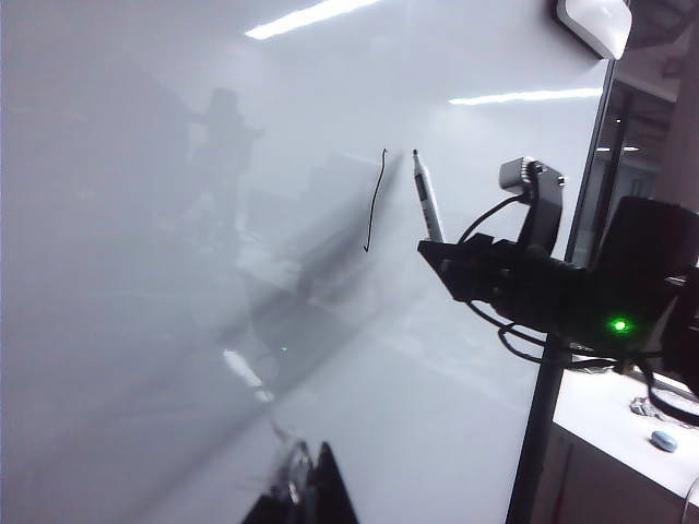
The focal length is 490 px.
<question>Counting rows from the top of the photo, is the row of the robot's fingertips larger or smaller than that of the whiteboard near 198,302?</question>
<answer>Larger</answer>
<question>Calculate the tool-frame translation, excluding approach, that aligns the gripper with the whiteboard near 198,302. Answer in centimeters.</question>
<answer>Left 12.5 centimeters, down 14.6 centimeters</answer>
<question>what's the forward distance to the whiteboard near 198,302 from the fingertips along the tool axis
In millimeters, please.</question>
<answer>273 millimeters</answer>
